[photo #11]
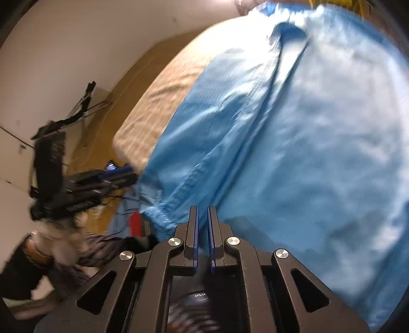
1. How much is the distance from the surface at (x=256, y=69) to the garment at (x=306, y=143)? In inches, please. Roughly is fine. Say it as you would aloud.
six inches
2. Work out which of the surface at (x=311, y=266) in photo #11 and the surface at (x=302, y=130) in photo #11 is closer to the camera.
the surface at (x=311, y=266) in photo #11
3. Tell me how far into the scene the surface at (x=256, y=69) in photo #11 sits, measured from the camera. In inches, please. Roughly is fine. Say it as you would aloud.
nine inches
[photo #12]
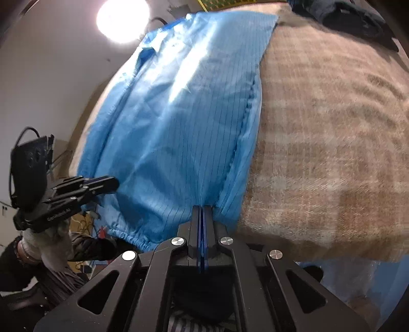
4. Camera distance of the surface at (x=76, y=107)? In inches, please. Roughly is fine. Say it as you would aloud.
seventy-three inches
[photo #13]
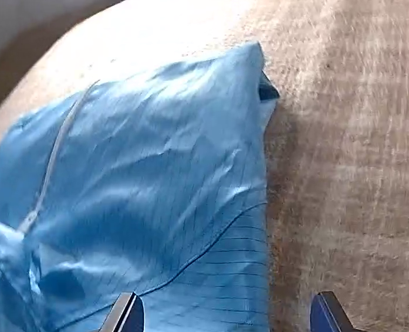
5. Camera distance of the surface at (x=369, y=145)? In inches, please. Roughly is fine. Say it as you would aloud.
seven inches
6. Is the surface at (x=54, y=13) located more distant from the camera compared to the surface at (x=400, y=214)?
yes
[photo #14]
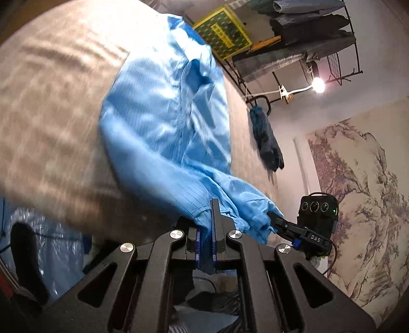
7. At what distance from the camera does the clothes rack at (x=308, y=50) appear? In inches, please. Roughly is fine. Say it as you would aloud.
twenty-four inches
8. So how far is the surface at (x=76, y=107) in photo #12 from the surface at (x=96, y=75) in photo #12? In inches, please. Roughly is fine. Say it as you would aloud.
twenty-five inches
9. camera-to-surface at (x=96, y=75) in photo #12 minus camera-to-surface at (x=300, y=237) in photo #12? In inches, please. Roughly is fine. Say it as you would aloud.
sixty-eight inches
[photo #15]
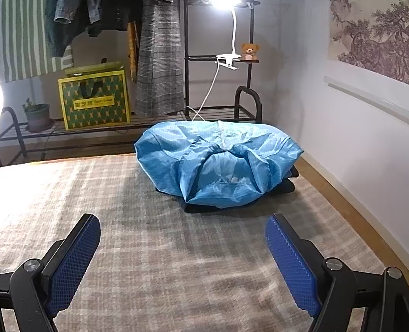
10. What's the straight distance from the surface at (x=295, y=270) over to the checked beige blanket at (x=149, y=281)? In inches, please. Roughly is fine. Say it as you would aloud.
twelve inches
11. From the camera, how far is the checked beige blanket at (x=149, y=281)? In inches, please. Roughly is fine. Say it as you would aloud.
thirteen inches
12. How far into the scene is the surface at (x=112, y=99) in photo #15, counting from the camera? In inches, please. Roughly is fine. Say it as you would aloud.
forty inches
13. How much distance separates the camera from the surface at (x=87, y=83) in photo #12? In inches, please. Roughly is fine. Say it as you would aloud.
seventy-four inches
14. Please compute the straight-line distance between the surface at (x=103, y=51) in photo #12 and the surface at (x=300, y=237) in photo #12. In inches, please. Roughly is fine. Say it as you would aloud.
one hundred one inches
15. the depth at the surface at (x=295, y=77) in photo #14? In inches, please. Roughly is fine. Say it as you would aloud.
fifty-four inches
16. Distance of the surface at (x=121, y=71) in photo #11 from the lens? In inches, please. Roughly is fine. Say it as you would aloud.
seventy-four inches
